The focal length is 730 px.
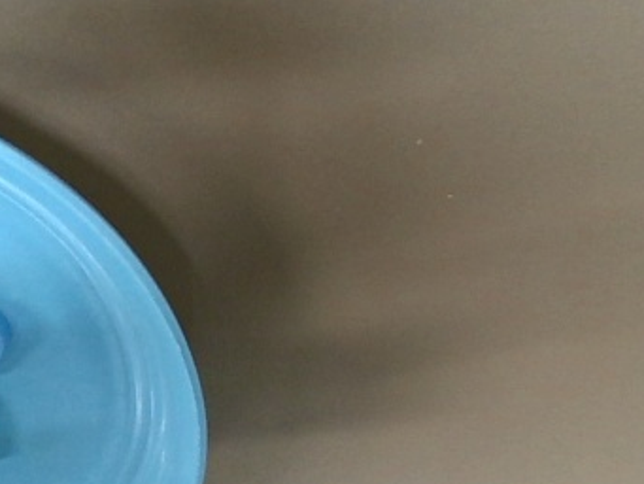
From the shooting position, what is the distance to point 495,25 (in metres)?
0.189

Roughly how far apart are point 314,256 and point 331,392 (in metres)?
0.047

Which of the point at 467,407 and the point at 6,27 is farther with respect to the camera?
the point at 467,407

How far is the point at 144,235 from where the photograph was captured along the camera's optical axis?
196 millimetres

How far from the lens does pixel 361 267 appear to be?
0.210 m

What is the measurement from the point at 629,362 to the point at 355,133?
118mm

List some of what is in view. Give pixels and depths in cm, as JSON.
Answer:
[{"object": "blue plate", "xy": [157, 365], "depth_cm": 19.0}]

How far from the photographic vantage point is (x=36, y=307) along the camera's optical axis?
19.2 centimetres

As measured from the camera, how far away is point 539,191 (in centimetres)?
21.0

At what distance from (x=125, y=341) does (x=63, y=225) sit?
37 millimetres

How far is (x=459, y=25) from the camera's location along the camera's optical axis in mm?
188

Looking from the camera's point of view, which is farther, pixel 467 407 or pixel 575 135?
pixel 467 407

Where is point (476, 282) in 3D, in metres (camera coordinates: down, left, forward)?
(0.012, -0.044, 0.219)

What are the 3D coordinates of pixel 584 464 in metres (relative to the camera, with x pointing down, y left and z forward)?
(0.075, -0.087, 0.254)

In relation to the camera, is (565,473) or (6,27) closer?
(6,27)

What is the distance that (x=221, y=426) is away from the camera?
0.226 meters

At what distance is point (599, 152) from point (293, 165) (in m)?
0.082

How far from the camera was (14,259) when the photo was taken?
0.186m
